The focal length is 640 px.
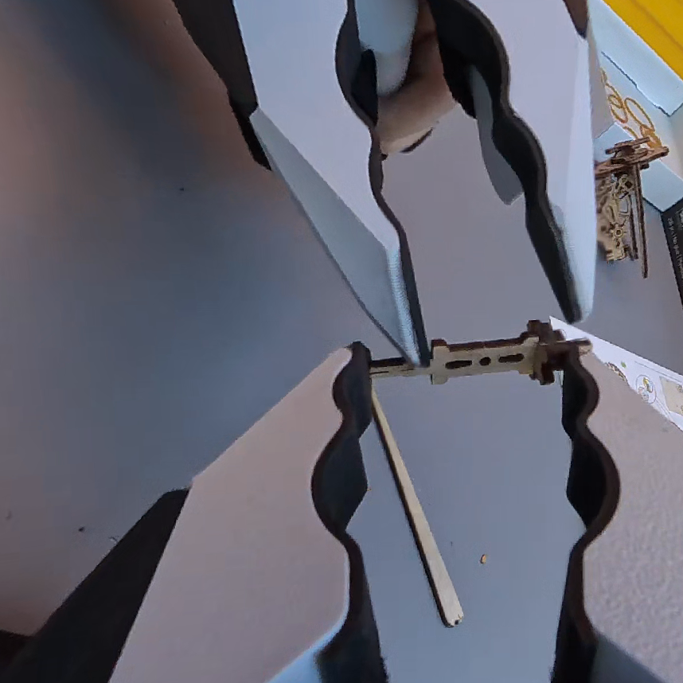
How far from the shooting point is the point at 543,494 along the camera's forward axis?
29.0 centimetres

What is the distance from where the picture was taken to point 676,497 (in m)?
0.080

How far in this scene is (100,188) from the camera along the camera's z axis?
25.2cm

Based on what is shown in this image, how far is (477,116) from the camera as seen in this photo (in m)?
0.189

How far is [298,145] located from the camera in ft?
0.479

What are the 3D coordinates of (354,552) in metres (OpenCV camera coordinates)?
(0.003, 0.028, 0.082)

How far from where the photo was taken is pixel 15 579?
0.591 ft

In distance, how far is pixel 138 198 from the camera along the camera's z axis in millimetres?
258

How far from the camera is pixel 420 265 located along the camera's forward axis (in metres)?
0.322

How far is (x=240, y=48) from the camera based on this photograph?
15.3 cm
